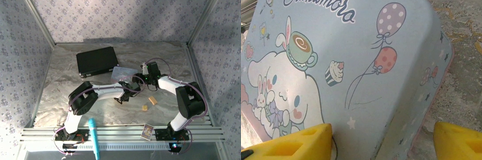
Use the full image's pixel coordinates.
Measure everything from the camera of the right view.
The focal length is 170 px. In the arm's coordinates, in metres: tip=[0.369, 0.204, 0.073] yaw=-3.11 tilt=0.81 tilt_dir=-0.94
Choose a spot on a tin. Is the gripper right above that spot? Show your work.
Tin: at (351, 49)
Going straight down, the gripper lands at: (384, 131)
Offset right in the image ≈ -0.009 m
Offset up in the image ≈ 0.044 m
Image right, in the arm's axes = (cos(yaw), sin(yaw)) = (cos(-3.11), sin(-3.11)) = (-1.000, -0.032)
Image up, in the arm's axes = (-sin(yaw), cos(yaw)) = (0.032, -1.000)
Move = offset right * image right + offset up * image up = -0.009 * (-1.000, -0.032) + 0.044 * (0.032, -1.000) = (0.010, -0.044) m
New position = tip + move = (0.369, 0.204) + (0.010, -0.044) = (0.379, 0.160) m
Length of the move = sqrt(0.010^2 + (-0.044)^2) = 0.045 m
Lined up (within 0.02 m)? 0.045 >= 0.02, so no
